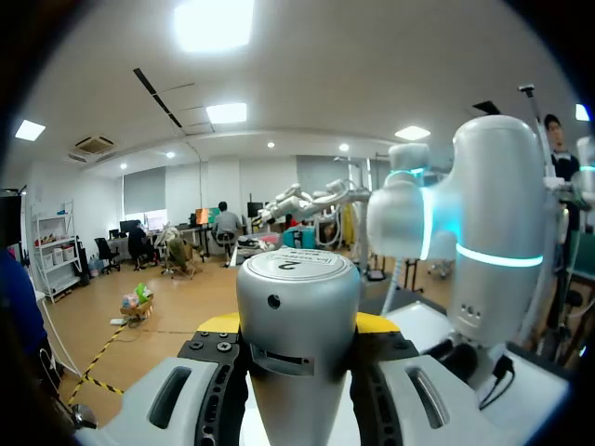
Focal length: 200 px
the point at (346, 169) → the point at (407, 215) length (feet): 17.3
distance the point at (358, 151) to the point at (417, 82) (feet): 10.5
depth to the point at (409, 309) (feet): 1.7
